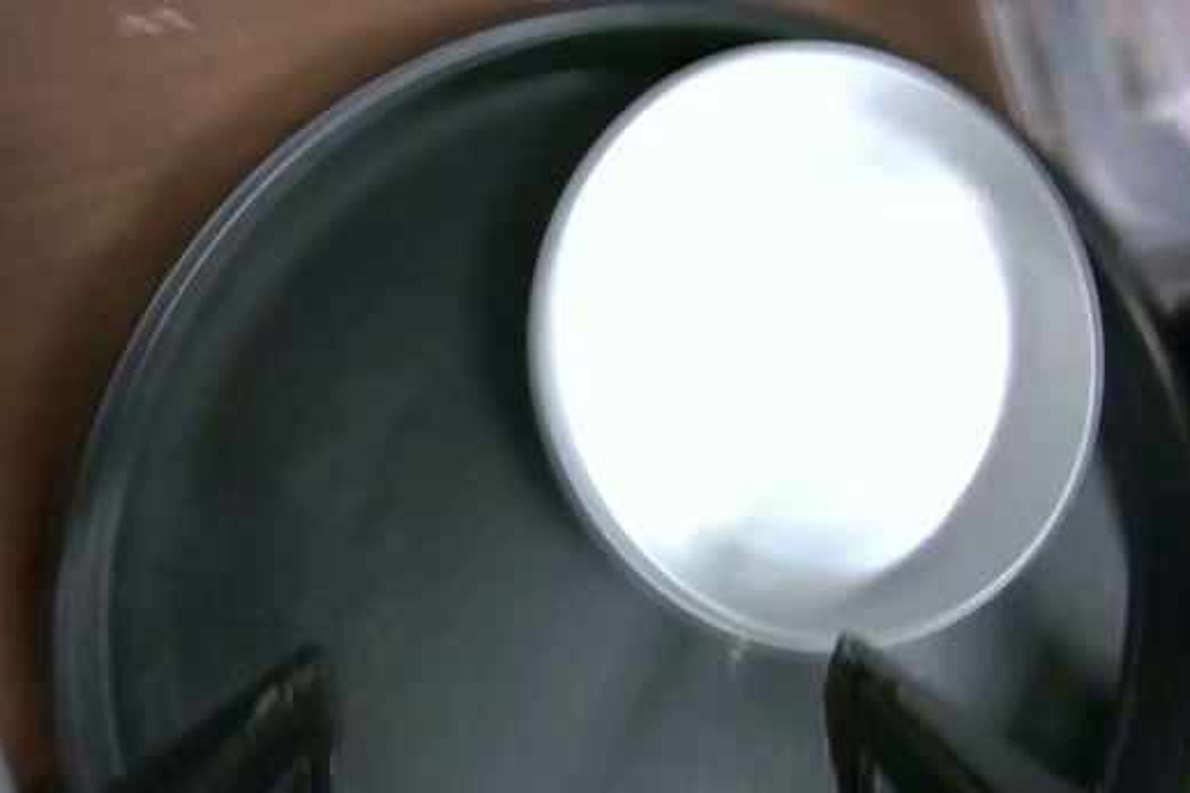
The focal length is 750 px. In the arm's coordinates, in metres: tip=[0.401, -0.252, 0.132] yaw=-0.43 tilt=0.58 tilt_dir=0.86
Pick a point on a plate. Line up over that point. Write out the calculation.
Plate: pixel (819, 346)
Where the gripper would land: (503, 567)
Offset right in the image ≈ 0.105 m
Offset up in the image ≈ 0.073 m
Image right, in the arm's axes = (cos(yaw), sin(yaw)) = (cos(-0.43), sin(-0.43)) = (0.909, -0.417)
Image up, in the arm's axes = (-sin(yaw), cos(yaw)) = (0.417, 0.909)
Move = offset right · image right + offset up · image up = 0.105 · (0.909, -0.417) + 0.073 · (0.417, 0.909) = (0.126, 0.023) m
Goal = tip + move = (0.401, -0.252) + (0.126, 0.023) = (0.527, -0.229) m
Distance to move = √(0.126² + 0.023²) = 0.128 m
Lined up already (within 0.02 m)? 0.128 ≥ 0.02, so no
